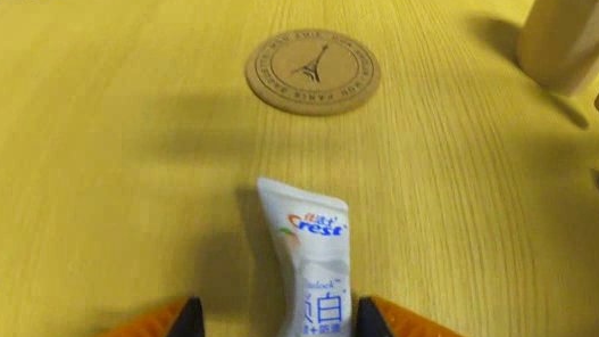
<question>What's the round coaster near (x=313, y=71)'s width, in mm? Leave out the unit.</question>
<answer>92</answer>
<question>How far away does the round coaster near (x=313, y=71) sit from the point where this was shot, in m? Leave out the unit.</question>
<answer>0.241</answer>
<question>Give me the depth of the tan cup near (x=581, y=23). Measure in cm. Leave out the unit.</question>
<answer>17.9</answer>
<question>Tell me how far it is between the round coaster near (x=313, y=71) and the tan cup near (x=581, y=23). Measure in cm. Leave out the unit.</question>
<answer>20.5</answer>
